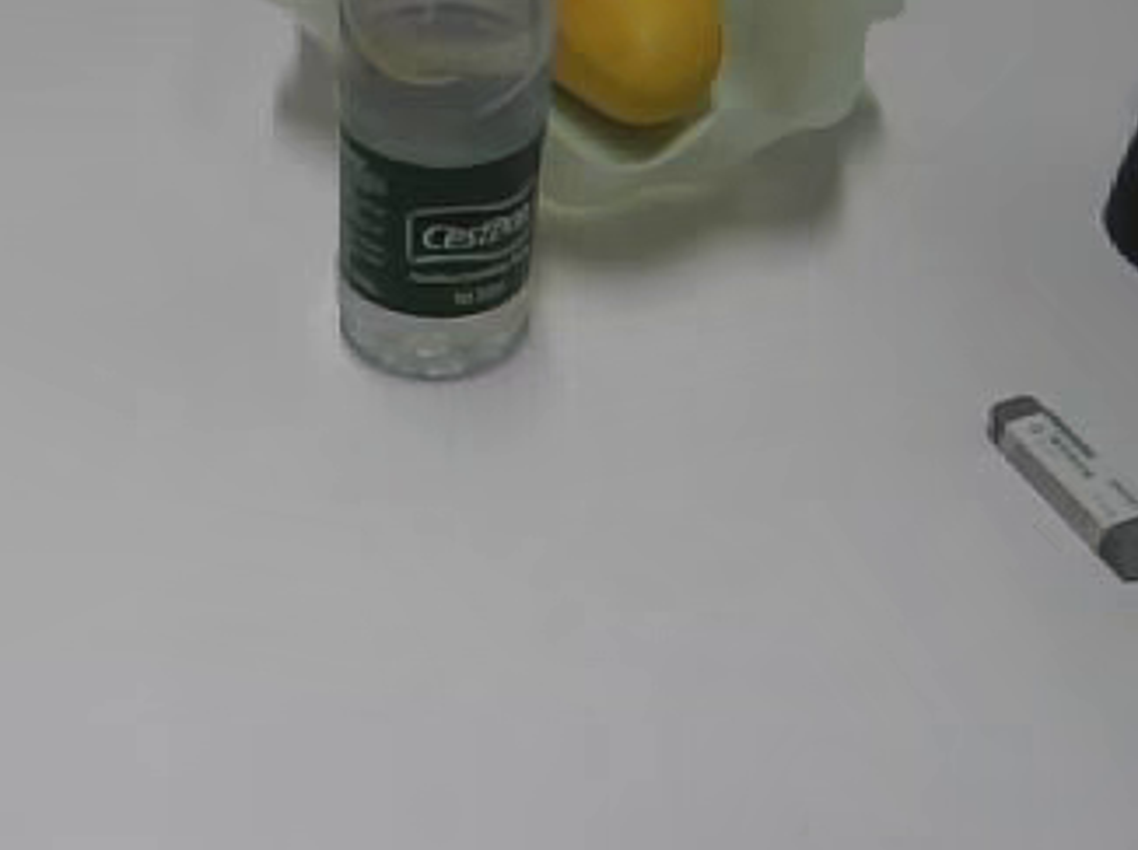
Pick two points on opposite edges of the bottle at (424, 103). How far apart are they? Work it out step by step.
Physical size ≈ 5.6 cm
Edges: (341, 103), (547, 103)
Size in pixels = 547 - 341 = 206 px
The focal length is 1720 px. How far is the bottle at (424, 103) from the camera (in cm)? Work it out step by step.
Depth = focal length · physical size / size in pixels = 1720 · 5.6 / 206 = 46.8 cm
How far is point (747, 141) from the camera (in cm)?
54.9
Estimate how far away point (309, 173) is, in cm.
58.8
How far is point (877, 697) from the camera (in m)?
0.44
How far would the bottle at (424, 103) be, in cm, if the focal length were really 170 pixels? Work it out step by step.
Depth = focal length · physical size / size in pixels = 170 · 5.6 / 206 = 4.6 cm
